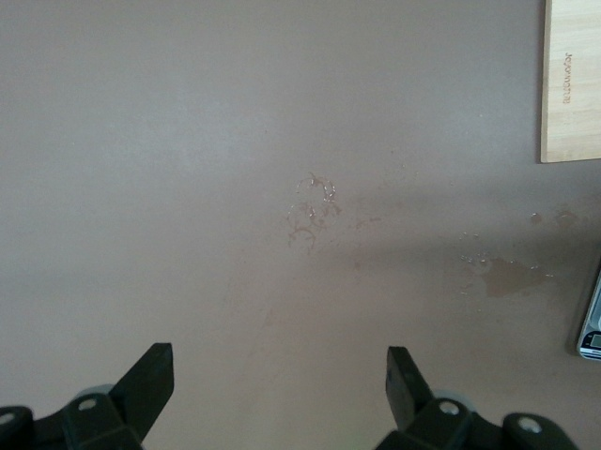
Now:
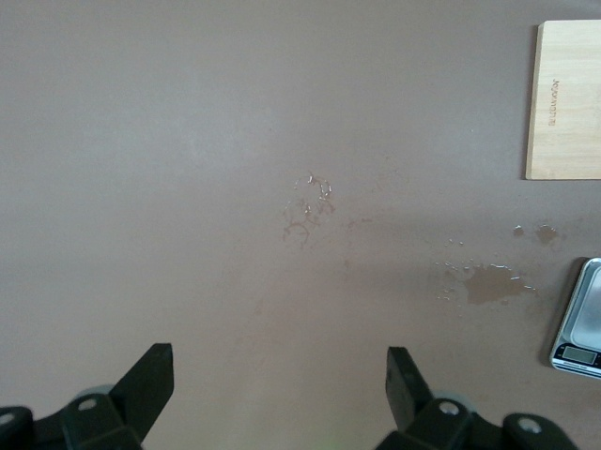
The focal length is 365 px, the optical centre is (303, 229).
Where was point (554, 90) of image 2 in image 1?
[567, 65]
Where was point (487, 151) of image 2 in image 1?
[498, 136]
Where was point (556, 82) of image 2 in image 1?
[569, 55]
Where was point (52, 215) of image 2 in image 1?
[45, 239]
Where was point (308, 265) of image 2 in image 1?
[317, 271]
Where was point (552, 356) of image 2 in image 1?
[580, 346]
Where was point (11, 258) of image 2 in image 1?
[8, 286]
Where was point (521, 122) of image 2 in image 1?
[533, 102]
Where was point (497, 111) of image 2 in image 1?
[506, 92]
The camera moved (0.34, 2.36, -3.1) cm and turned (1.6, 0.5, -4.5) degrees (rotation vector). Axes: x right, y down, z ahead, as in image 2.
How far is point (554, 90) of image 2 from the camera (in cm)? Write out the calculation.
Match in image 1: (567, 65)
Lens distortion: small
With the camera's turn undone = (567, 65) rotated by (-1.6, -0.5, 4.5) degrees = (571, 99)
Disparity in x = 571 - 554 = 17 px
Pixels from centre = 571 - 303 = 268 px
Depth = (focal length · move right - pixels from centre · move ahead) / disparity = (365 · 0.34 - 268 · (-3.1)) / 17 = (124.1 - (-830.8)) / 17 = 954.9 / 17 = 56.2 cm
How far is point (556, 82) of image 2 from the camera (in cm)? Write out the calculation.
Match in image 1: (569, 55)
Lens distortion: small
With the camera's turn undone = (569, 55) rotated by (-1.6, -0.5, 4.5) degrees = (573, 89)
Disparity in x = 573 - 556 = 17 px
Pixels from centre = 573 - 303 = 270 px
Depth = (focal length · move right - pixels from centre · move ahead) / disparity = (365 · 0.34 - 270 · (-3.1)) / 17 = (124.1 - (-837)) / 17 = 961.1 / 17 = 56.5 cm
